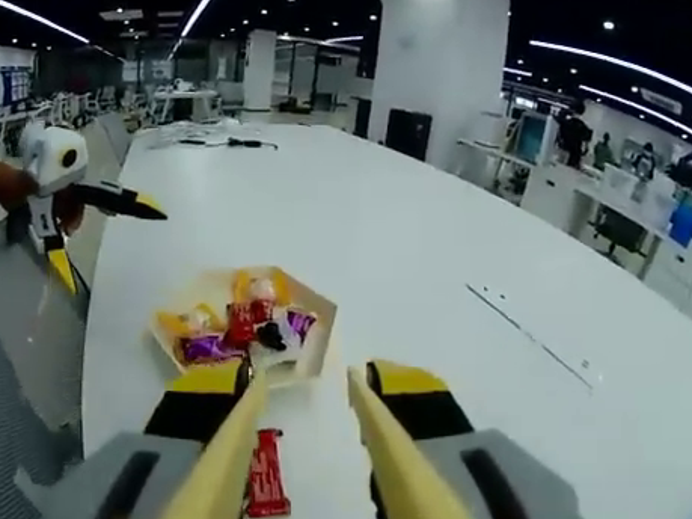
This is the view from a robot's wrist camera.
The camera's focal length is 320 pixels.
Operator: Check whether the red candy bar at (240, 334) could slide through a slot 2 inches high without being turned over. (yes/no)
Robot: yes
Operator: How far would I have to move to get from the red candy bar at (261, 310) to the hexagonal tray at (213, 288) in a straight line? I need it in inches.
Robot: 3.2 inches
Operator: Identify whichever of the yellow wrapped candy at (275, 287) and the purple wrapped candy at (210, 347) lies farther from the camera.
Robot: the yellow wrapped candy
